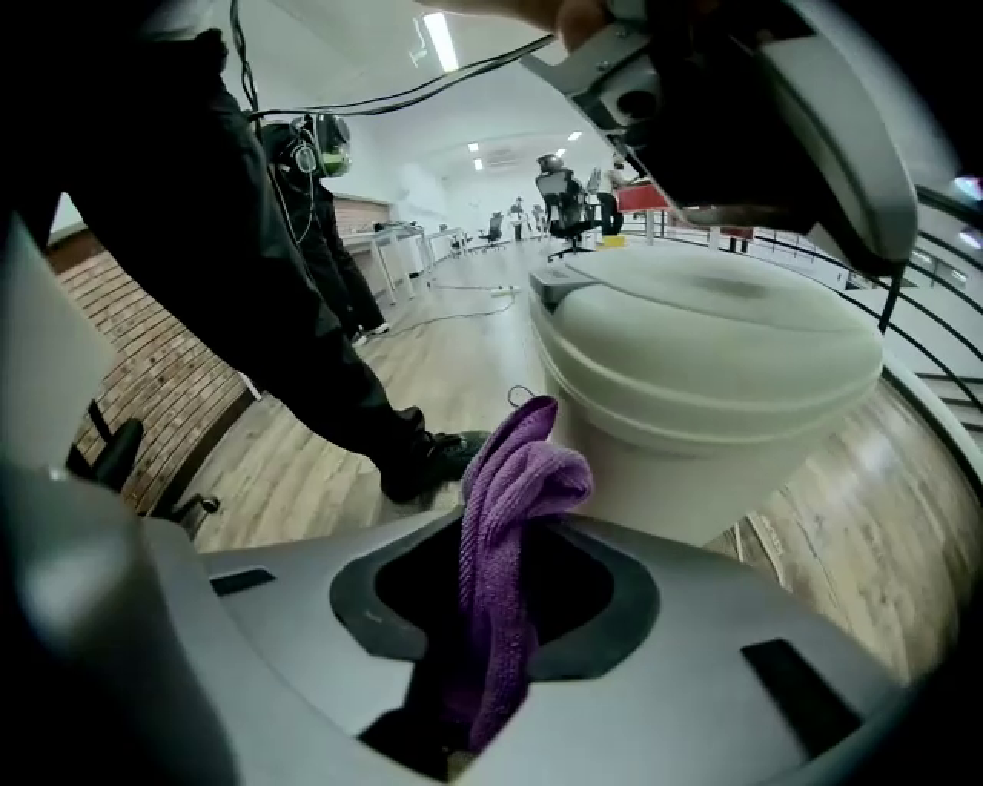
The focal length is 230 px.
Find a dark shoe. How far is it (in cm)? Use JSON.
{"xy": [441, 459], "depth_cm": 49.7}
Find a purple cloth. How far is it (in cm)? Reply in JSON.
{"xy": [519, 479], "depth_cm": 9.4}
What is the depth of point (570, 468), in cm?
9.5
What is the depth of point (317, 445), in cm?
66.3
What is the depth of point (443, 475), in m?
0.49
